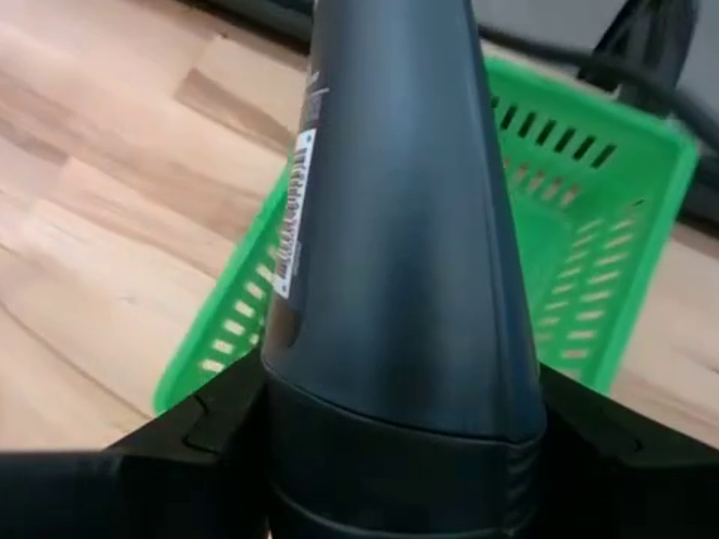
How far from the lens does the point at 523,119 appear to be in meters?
0.177

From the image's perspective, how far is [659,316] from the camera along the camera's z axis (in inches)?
7.82

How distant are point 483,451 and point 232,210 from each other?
174mm

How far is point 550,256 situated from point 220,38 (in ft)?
0.607

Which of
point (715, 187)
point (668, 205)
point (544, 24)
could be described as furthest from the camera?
point (544, 24)

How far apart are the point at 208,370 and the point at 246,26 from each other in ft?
0.579

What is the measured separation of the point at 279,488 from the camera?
71 mm

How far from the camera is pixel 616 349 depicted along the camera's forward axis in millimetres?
142

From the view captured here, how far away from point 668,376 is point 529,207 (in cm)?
8.4

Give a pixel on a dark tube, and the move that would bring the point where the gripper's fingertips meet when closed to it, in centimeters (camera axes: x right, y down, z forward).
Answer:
[397, 225], offset (-0.1, -2.4, -4.9)

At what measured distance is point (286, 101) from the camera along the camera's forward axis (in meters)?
0.227

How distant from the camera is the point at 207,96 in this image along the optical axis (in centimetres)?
22.8

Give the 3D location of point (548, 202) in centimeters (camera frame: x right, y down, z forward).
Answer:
(7.8, -2.7, 20.4)

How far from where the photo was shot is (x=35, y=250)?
210mm

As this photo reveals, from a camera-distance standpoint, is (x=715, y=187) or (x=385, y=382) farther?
(x=715, y=187)

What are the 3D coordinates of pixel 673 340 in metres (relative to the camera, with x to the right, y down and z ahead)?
(0.123, 0.028, 0.196)

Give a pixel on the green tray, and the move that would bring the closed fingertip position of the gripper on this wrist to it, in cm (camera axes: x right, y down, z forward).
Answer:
(560,225), offset (7.7, -3.7, 9.5)

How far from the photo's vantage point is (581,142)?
0.175 metres

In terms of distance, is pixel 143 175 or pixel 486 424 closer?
pixel 486 424
